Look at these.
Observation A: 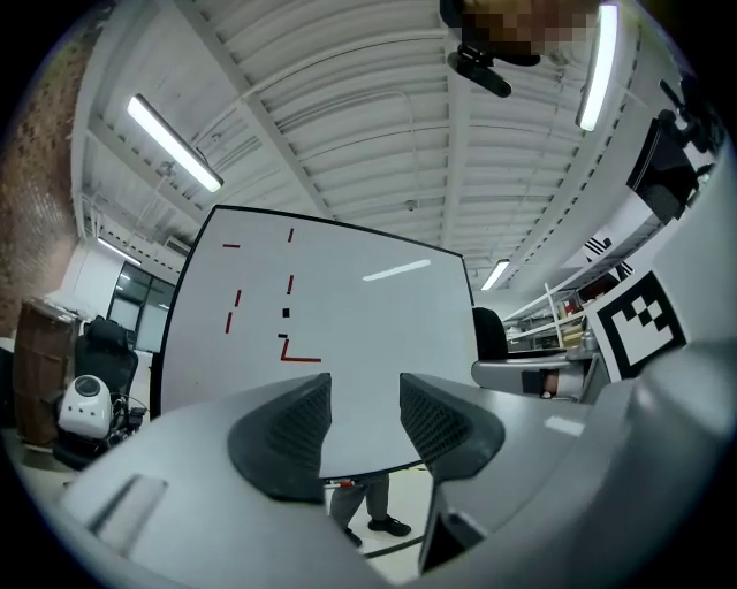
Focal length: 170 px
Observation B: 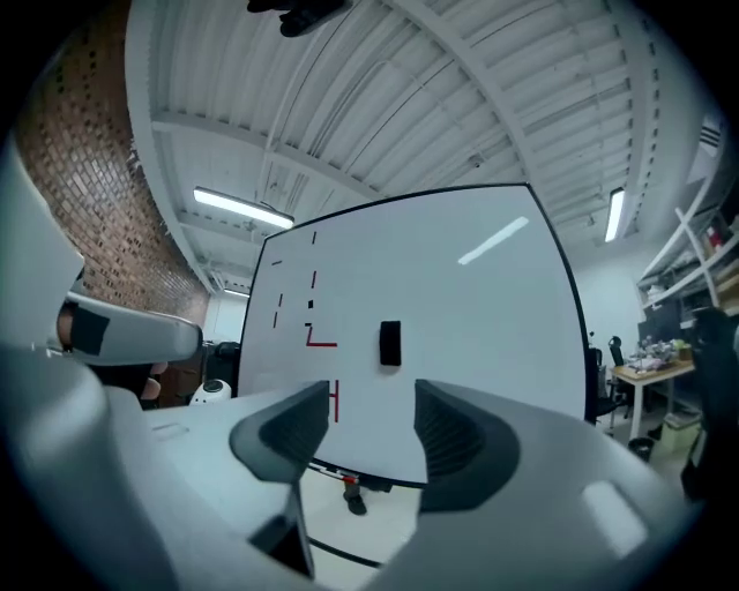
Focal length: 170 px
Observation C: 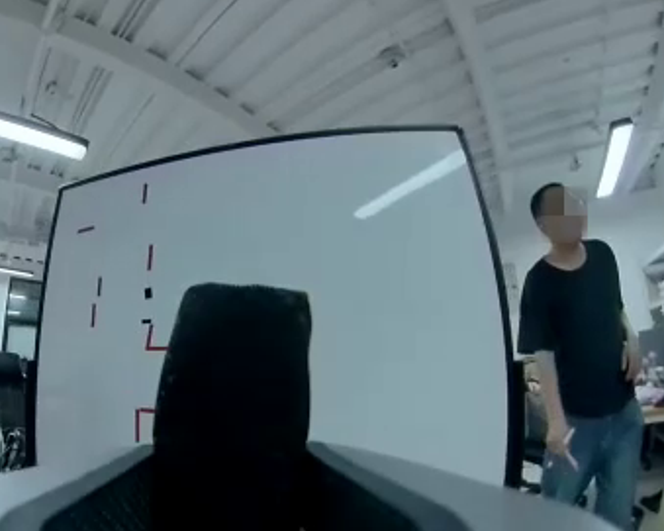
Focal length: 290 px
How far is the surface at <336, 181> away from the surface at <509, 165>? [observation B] 1.93 m.
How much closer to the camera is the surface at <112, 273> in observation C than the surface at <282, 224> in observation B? 1.19 m.
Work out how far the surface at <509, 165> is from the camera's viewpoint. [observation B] 1.36 m.
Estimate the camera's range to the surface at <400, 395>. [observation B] 0.39 m.
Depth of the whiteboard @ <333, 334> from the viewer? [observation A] 0.53 m.
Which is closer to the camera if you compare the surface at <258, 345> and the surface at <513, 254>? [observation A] The surface at <258, 345>.
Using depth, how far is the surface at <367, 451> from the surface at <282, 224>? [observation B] 2.14 m.
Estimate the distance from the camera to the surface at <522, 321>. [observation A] 3.37 m.
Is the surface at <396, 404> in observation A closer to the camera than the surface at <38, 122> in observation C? Yep.
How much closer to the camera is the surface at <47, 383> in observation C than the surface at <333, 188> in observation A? 1.31 m.
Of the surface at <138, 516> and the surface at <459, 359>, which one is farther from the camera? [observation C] The surface at <459, 359>.
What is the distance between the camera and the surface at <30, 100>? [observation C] 1.10 m.
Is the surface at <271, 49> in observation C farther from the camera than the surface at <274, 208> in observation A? Nope.
